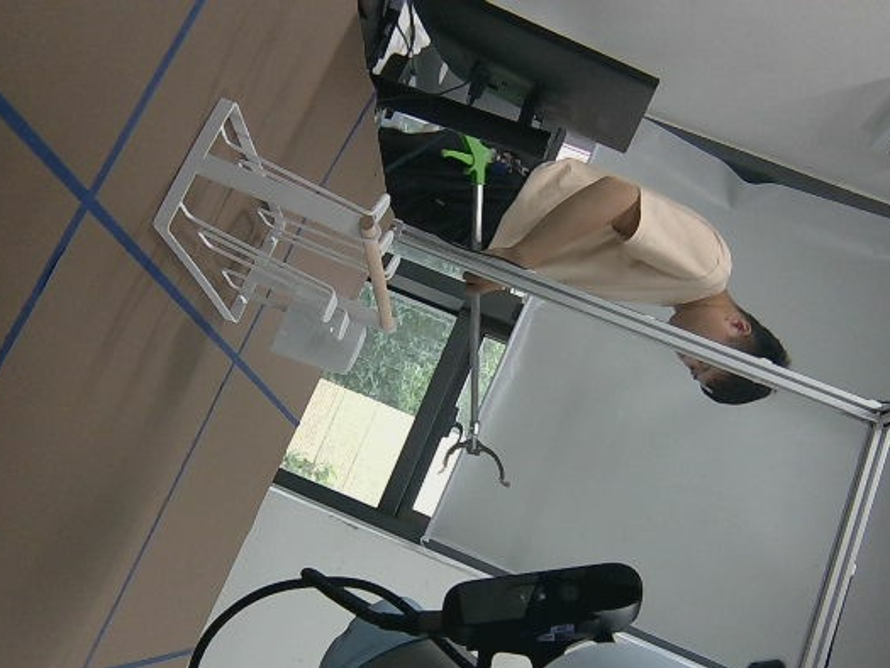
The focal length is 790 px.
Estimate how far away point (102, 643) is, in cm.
89.5
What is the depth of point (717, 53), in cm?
242.4
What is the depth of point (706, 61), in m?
2.479
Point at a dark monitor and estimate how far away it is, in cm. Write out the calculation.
Location: (565, 85)
Opposite edges: (425, 26), (638, 122)
Span in the image = √((638 − 425)² + (122 − 26)²) = 234 px
Real span ≈ 30.9 cm
Depth = focal length × real span / span in the image = 790 × 30.9 / 234 = 104.3 cm
